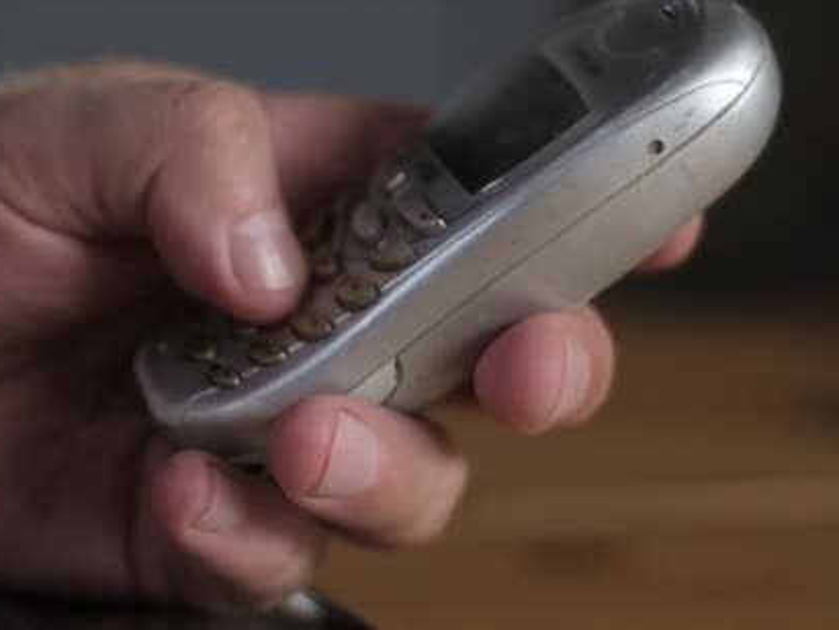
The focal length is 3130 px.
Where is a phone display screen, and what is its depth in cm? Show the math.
Pixel: (504, 121)
Edge pixels: (443, 162), (569, 82)
Span in the image = sqrt((569 - 443)**2 + (162 - 82)**2) = 149 px
True span ~ 2.8 cm
Depth = focal length * true span / span in the image = 3130 * 2.8 / 149 = 58.8 cm
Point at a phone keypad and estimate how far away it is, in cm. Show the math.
Pixel: (336, 279)
Edge pixels: (205, 383), (422, 195)
Span in the image = sqrt((422 - 205)**2 + (383 - 195)**2) = 287 px
True span ~ 5.3 cm
Depth = focal length * true span / span in the image = 3130 * 5.3 / 287 = 57.8 cm
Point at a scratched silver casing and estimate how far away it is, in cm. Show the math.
Pixel: (522, 217)
Edge pixels: (185, 444), (768, 39)
Span in the image = sqrt((768 - 185)**2 + (444 - 39)**2) = 710 px
True span ~ 12.5 cm
Depth = focal length * true span / span in the image = 3130 * 12.5 / 710 = 55.1 cm
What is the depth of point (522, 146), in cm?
56.1
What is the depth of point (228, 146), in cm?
59.2
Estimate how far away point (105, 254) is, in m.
0.648
